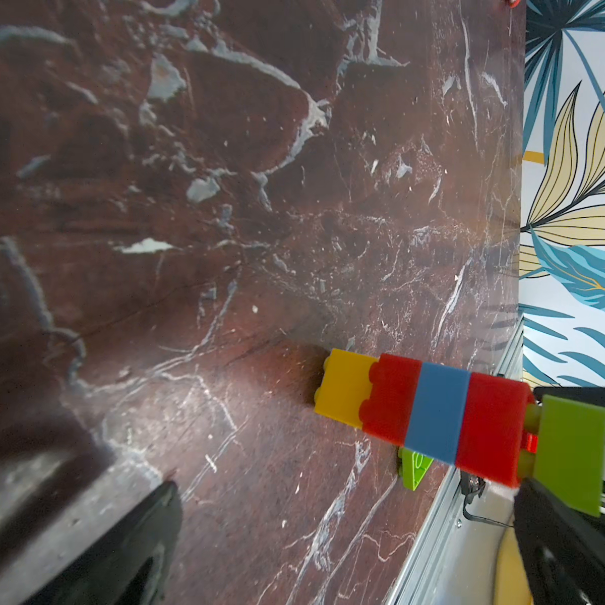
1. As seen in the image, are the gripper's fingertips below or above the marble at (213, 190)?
In the image, the gripper's fingertips are below the marble at (213, 190).
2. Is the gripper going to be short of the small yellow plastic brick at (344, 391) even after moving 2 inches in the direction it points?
Yes.
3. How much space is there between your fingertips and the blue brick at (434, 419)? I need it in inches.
The blue brick at (434, 419) is 1.9 inches away.
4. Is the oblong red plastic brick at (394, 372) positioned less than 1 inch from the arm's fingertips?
No.
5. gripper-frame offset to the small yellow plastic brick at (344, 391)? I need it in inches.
Move 0.1 inches left, 0.9 inches down and 2.6 inches forward.
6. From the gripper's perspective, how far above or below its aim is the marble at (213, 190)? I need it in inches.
Estimate: 2.6 inches up.
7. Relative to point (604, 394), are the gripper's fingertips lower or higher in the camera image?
In the camera image, the gripper's fingertips appear lower than point (604, 394).
